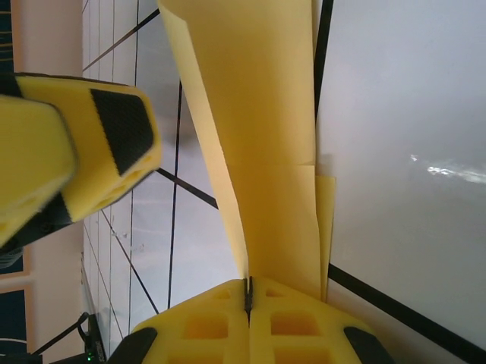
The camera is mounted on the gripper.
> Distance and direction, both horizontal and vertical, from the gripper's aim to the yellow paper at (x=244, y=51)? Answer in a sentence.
Slide 2 mm left and 68 mm up.
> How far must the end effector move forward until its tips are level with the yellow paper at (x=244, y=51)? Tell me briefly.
31 mm forward.
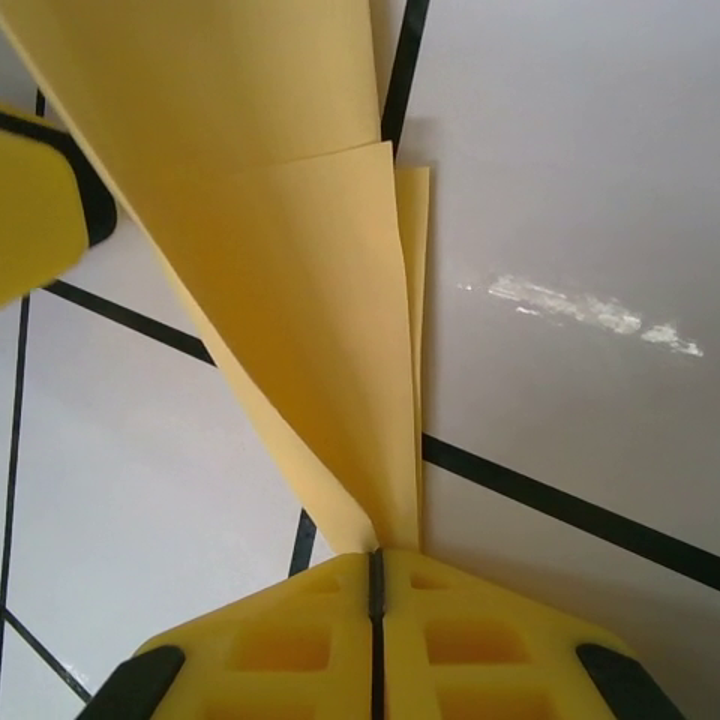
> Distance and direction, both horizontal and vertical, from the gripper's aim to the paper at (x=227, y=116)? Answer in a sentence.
Slide 23 mm left and 66 mm up.
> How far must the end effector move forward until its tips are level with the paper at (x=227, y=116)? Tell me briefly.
27 mm forward.
